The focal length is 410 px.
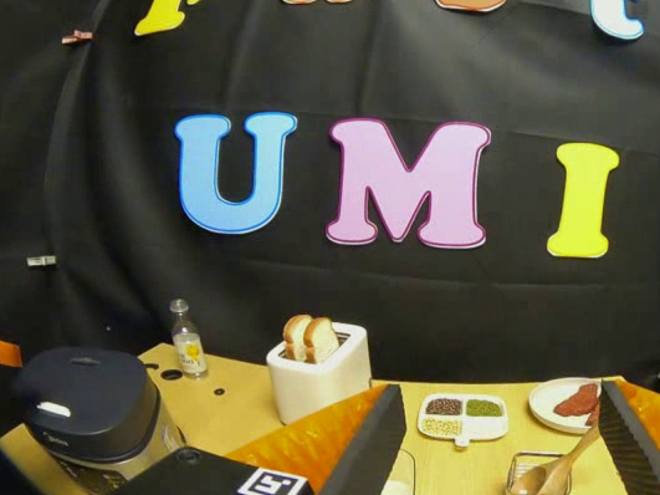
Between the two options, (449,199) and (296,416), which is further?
(449,199)

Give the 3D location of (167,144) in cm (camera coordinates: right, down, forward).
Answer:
(-44.4, -26.6, 94.0)

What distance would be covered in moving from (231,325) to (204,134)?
51.5 cm

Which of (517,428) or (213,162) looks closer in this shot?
(517,428)

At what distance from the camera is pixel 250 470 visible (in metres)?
0.09

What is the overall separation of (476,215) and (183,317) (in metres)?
0.71

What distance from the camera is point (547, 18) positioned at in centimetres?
75.4

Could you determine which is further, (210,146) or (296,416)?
(210,146)

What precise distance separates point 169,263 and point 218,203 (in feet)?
0.73

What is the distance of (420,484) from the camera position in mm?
486

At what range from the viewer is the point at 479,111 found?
2.645 ft

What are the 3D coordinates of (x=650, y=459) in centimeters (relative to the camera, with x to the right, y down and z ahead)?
(7.1, 6.7, 6.4)

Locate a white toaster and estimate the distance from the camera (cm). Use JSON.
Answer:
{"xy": [320, 382], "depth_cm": 60.7}

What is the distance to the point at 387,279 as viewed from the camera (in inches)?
34.81

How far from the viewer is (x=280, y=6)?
86.6 cm

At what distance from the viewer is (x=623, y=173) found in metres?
0.76

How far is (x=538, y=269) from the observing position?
0.82m

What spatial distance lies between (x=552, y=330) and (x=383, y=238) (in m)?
0.47
